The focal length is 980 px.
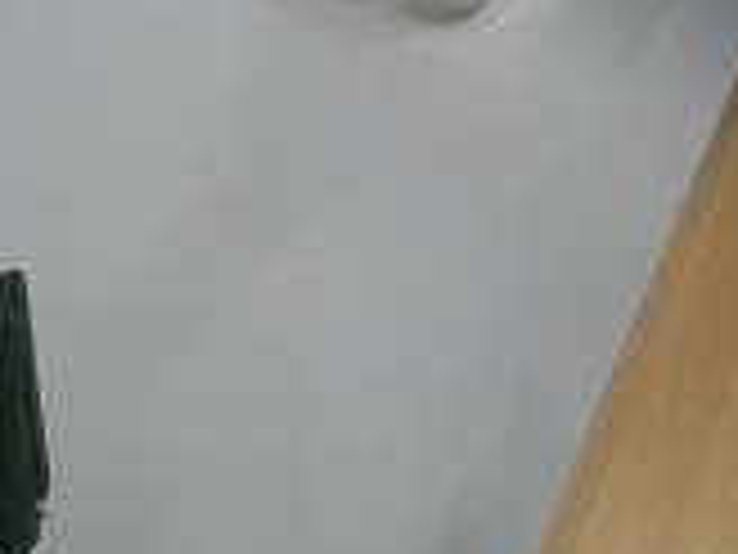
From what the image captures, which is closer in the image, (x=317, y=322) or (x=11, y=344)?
(x=11, y=344)

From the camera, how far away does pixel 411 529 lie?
187 mm

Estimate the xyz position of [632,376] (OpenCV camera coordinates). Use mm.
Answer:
(70, 26, 257)

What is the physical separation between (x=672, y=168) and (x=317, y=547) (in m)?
0.18

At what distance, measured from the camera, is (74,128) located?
242 mm

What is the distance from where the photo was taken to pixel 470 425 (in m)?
0.21

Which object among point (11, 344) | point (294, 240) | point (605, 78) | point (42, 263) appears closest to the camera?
point (11, 344)

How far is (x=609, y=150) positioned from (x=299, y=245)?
11.3 cm

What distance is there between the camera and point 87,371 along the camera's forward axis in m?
0.20

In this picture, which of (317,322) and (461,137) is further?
(461,137)

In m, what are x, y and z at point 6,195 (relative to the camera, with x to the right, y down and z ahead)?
(-0.080, -0.018, 0.221)

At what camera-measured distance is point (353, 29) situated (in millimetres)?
305

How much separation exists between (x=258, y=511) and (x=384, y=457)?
0.03m

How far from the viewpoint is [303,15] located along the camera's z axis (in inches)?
11.93

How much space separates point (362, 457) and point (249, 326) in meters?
0.04

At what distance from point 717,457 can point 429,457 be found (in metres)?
0.09

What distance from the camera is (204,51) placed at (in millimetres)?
278

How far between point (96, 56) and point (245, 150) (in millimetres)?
50

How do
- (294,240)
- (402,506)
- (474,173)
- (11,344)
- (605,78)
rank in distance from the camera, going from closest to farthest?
(11,344), (402,506), (294,240), (474,173), (605,78)

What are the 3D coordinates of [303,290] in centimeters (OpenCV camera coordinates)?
(-1.4, 0.3, 22.4)

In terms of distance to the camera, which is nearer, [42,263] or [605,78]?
[42,263]

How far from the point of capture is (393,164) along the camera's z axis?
0.866 feet

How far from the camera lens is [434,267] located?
9.41 inches
